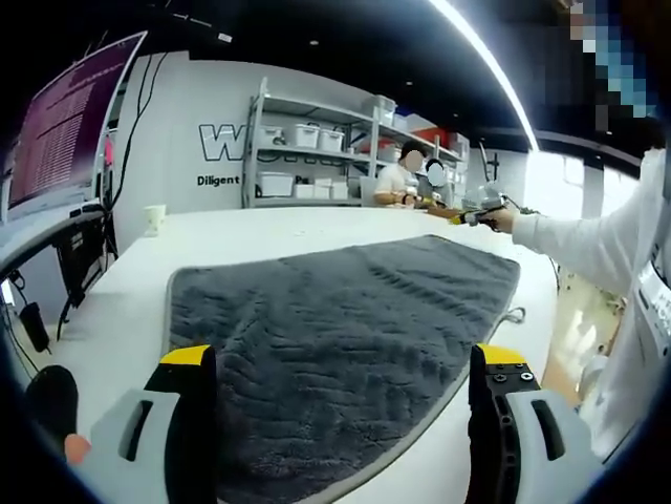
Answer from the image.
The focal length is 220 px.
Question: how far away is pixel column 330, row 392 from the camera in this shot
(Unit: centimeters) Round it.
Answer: 13

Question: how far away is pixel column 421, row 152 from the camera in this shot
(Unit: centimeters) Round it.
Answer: 182

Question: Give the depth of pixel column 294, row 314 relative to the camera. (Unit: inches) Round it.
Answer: 9

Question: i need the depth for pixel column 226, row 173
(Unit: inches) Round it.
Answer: 92

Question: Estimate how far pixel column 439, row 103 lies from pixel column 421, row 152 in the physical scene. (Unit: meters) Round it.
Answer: 2.61

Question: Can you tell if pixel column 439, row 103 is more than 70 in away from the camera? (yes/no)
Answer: yes

